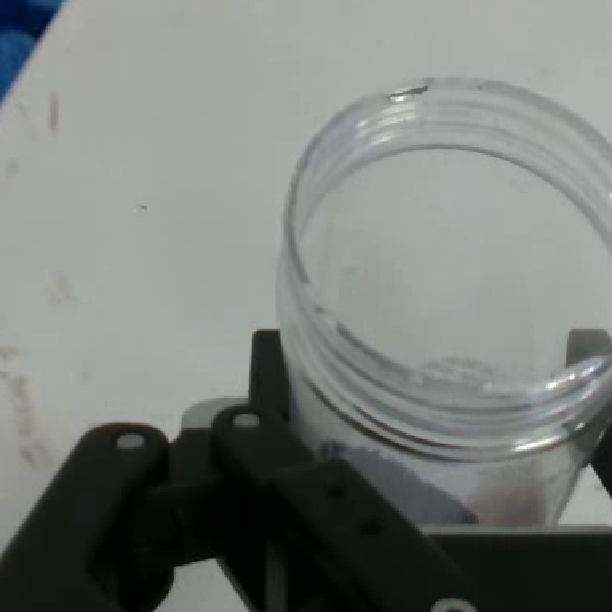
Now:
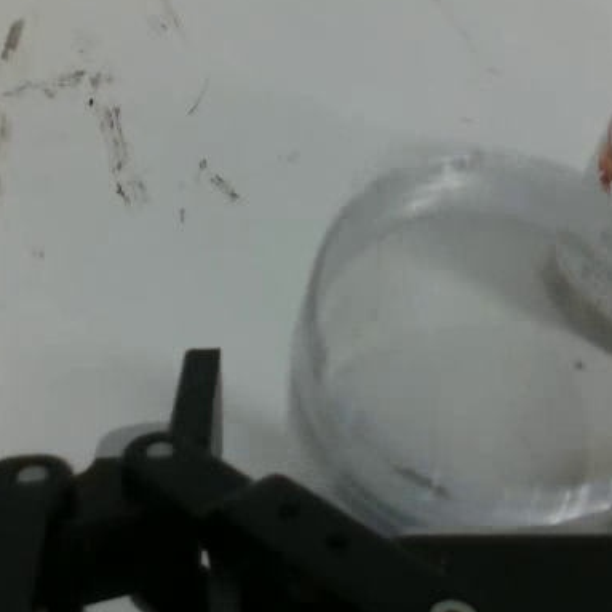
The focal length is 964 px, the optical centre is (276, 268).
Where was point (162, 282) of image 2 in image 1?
hidden
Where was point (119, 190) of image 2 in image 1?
[26, 454]
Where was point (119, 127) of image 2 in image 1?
[24, 395]
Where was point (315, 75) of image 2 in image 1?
[180, 340]
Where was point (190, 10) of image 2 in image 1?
[81, 283]
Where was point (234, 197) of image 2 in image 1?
hidden
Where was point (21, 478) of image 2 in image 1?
on the gripper
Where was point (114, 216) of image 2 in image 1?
[22, 476]
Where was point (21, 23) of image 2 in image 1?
out of view
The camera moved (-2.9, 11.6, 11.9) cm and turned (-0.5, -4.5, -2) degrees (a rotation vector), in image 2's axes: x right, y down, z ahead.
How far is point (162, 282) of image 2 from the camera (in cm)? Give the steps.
Same point in image 1: hidden, so can't triangulate
Depth: about 35.8 cm
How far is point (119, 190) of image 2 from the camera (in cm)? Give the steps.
Same point in image 1: (26, 454)
Lens distortion: small
With the camera's turn undone = (26, 454) rotated by (0.5, 4.5, 2) degrees = (100, 435)
Parallax in y = 435 - 190 = 245 px
Pixels from centre = 435 - 268 = 167 px
Depth = (focal length * move down - pixels from centre * move ahead) / parallax = (964 * 11.6 - 167 * 11.9) / 245 = (11182.4 - 1987.3) / 245 = 9195.1 / 245 = 37.5 cm
